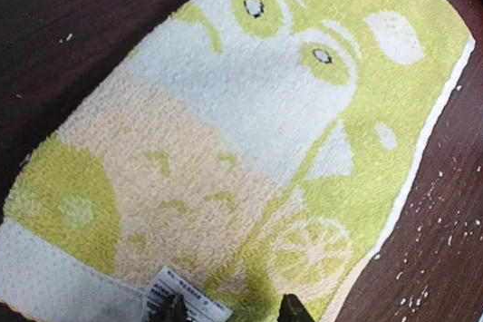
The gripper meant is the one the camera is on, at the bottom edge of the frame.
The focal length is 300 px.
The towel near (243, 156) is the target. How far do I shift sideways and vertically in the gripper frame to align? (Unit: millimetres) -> Right by 4 mm, up by 42 mm
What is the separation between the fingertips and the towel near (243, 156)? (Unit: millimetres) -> Roughly 53 mm
